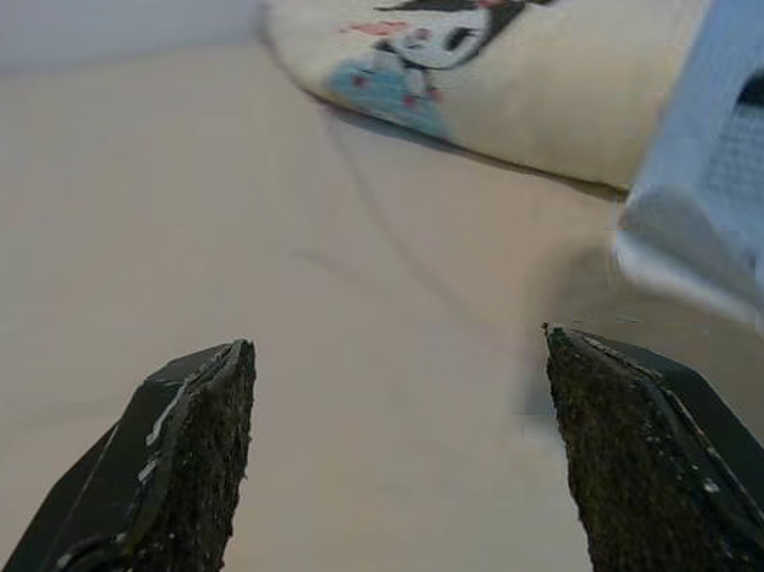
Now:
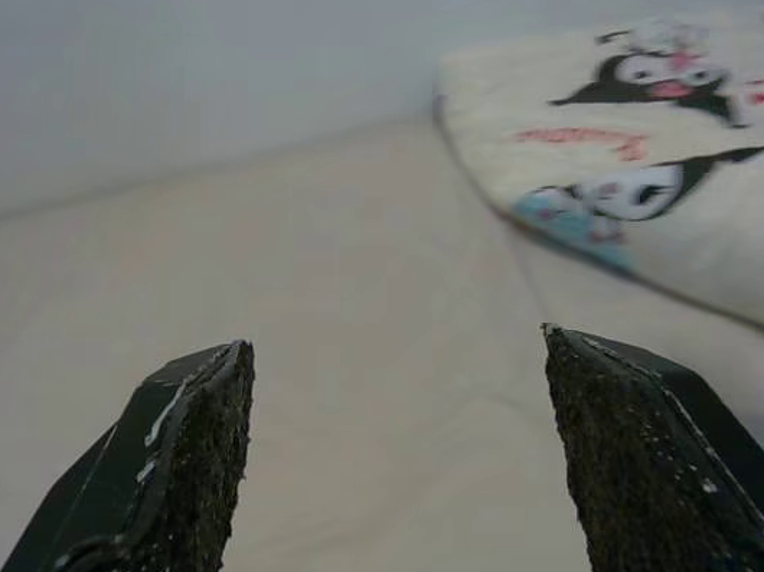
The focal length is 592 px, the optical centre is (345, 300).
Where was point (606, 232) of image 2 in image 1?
[420, 91]
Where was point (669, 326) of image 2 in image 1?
[485, 182]
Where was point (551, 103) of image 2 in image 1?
[376, 9]
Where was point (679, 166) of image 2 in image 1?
[487, 9]
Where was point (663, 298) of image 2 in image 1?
[480, 161]
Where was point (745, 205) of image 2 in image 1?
[554, 40]
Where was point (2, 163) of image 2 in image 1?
out of view
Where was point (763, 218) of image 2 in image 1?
[570, 51]
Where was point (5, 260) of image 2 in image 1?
out of view
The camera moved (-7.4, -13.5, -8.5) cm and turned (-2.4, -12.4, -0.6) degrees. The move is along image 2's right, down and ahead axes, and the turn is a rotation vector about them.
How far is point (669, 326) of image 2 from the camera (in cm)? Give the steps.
Match in image 1: (485, 182)
Lens distortion: small
Without the rotation = (485, 182) rotated by (2.4, 12.4, 0.6) degrees = (634, 148)
Shift in y = 148 − 326 = -178 px
Pixels from centre = 148 − 300 = -152 px
Depth = (focal length × move down − pixels from centre × move ahead) ÷ shift = (592 × (-13.5) − (-152) × (-8.5)) ÷ (-178) = (-7992 − 1292) ÷ (-178) = -9284 ÷ (-178) = 52.2 cm
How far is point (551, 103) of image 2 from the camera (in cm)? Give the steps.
Match in image 1: (376, 9)
Lens distortion: small
Without the rotation = (376, 9) rotated by (2.4, 12.4, 0.6) degrees = (514, -33)
Shift in y = -33 − 103 = -136 px
Pixels from centre = -33 − 300 = -333 px
Depth = (focal length × move down − pixels from centre × move ahead) ÷ shift = (592 × (-13.5) − (-333) × (-8.5)) ÷ (-136) = (-7992 − 2830.5) ÷ (-136) = -10822.5 ÷ (-136) = 79.6 cm
